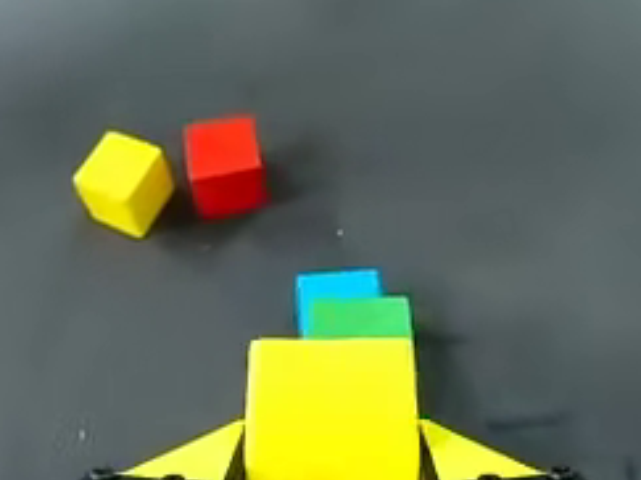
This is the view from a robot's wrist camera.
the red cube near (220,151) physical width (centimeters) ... 3
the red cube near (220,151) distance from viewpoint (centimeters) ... 23
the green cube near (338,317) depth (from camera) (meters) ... 0.16
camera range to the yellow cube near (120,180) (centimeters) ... 22
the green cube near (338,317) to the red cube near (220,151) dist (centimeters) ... 10
